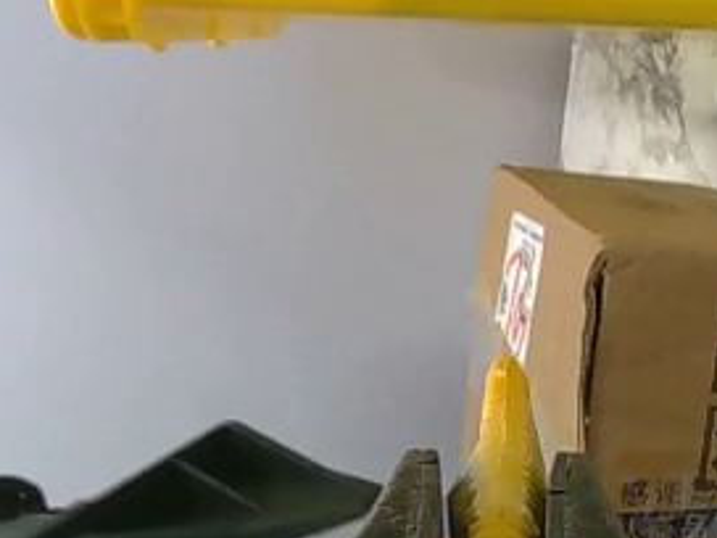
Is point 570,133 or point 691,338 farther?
point 570,133

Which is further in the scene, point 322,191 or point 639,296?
point 322,191

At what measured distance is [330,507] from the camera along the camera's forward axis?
0.308 meters

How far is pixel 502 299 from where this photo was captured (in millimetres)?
363

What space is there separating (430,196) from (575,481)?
78.3 cm

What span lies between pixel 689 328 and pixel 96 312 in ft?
2.547

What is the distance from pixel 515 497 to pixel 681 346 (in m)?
0.103

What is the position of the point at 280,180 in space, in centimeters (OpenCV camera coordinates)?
(-6.2, -7.3, 90.5)

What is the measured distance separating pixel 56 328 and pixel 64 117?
178mm

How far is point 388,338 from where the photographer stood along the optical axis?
36.72 inches

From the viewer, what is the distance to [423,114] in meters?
0.887

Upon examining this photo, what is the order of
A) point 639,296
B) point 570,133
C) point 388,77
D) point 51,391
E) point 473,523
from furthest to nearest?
point 51,391, point 388,77, point 570,133, point 639,296, point 473,523

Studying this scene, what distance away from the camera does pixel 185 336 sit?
36.95 inches

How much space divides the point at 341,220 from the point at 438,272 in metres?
0.095

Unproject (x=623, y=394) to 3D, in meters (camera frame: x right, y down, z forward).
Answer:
(0.057, 0.027, 0.217)

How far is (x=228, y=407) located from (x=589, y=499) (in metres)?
0.850

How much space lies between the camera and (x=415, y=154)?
0.894 m

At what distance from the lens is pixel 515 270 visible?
0.341 meters

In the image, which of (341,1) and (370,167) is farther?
(370,167)

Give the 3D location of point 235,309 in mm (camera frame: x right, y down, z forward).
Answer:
(-103, 37, 932)

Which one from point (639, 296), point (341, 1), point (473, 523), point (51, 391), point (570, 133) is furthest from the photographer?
point (51, 391)

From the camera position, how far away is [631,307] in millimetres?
214

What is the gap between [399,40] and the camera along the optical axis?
0.876 meters
